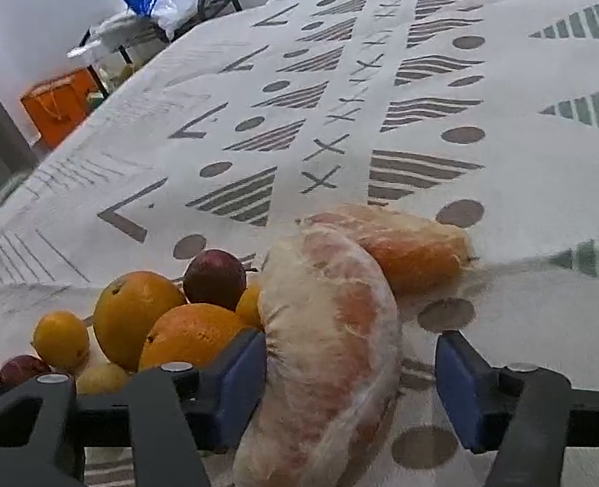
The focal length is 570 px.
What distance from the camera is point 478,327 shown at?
171 mm

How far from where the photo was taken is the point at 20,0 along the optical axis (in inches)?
84.70

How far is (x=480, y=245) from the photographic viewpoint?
0.194 m

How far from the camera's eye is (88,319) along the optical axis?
0.840ft

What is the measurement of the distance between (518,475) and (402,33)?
327mm

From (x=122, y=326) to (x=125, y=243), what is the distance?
0.096 metres

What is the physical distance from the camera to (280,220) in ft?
0.828

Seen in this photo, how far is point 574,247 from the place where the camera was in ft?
0.570

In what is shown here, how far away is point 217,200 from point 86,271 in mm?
81

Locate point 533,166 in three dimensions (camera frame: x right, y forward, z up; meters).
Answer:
(0.091, 0.208, 0.029)

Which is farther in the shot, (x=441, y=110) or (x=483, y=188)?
(x=441, y=110)

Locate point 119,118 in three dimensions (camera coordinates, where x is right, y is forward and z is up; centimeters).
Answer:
(-14.6, 43.7, 9.8)

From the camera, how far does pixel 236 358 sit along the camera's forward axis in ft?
0.378

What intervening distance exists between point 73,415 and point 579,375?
0.421 feet

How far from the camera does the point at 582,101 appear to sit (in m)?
0.224

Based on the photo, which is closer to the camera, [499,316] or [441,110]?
[499,316]

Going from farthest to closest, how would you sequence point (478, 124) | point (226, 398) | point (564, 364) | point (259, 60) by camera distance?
point (259, 60) → point (478, 124) → point (564, 364) → point (226, 398)

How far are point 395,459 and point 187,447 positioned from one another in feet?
0.307

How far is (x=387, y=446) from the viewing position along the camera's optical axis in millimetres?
154

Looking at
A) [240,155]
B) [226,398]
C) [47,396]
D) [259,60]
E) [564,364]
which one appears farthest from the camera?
[259,60]

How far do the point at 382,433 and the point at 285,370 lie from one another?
1.46 inches

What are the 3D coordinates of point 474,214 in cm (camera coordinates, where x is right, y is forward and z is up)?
(6.5, 20.5, 1.1)

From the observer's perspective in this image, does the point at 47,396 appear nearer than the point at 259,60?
Yes
